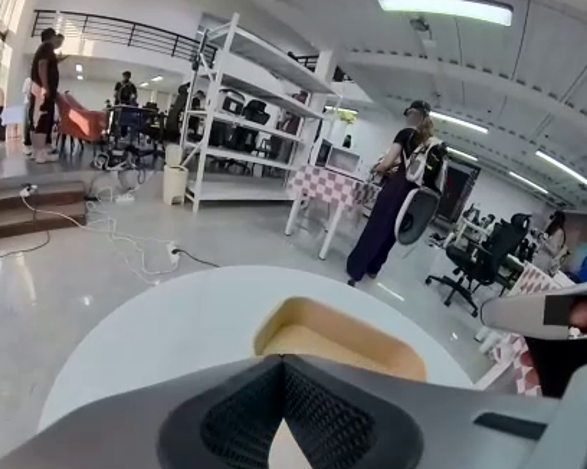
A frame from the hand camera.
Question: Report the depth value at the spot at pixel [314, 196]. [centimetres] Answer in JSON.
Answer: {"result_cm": 195}

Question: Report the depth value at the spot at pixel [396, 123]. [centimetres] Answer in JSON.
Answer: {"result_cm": 486}

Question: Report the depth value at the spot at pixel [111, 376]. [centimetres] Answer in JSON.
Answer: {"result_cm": 13}

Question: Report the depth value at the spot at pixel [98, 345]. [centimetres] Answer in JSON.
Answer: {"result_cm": 15}

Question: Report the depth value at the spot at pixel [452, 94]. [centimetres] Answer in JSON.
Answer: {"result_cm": 310}

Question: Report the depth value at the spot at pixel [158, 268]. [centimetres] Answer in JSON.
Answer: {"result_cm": 116}

